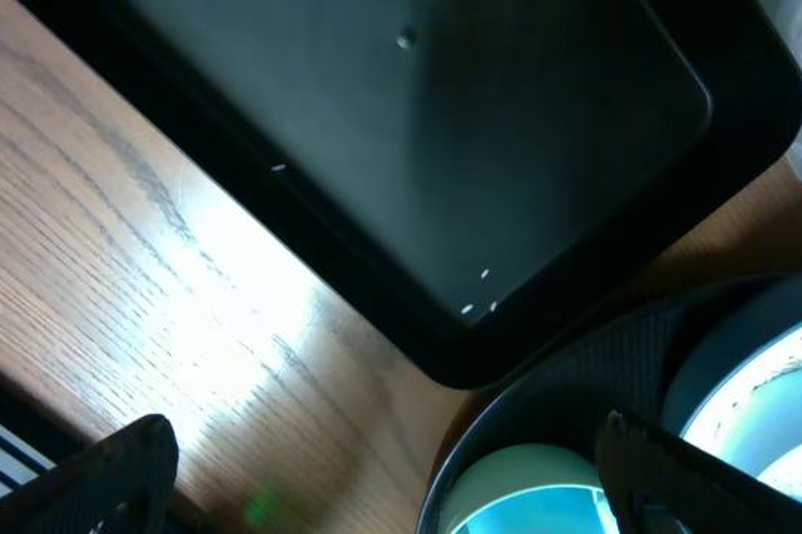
the black tray at pixel (590, 113) left-right offset - 9cm right
fingertip plane to the black tray at pixel (590, 113) - 16cm
EE vertical move in image to aim at the black tray at pixel (590, 113) - up
